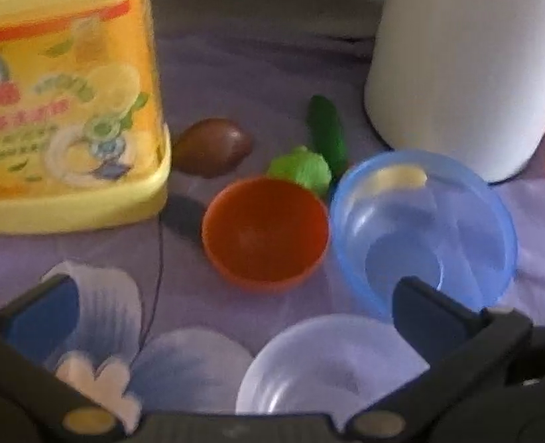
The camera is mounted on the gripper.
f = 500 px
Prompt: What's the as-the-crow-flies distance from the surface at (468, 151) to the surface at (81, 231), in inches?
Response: approx. 10.0 inches

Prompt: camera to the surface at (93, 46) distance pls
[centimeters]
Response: approx. 18.5 centimeters

